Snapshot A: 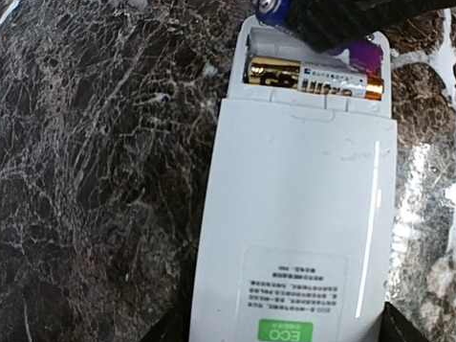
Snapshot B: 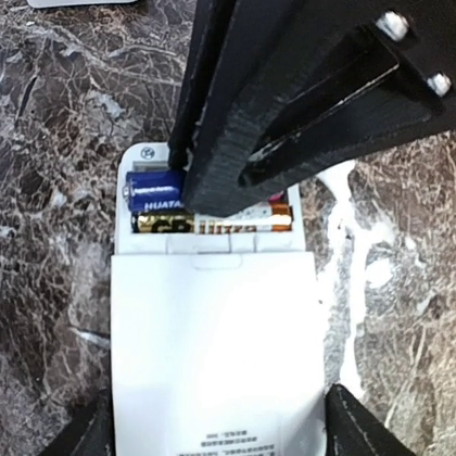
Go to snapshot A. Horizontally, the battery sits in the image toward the right.
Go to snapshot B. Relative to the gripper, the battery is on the left.
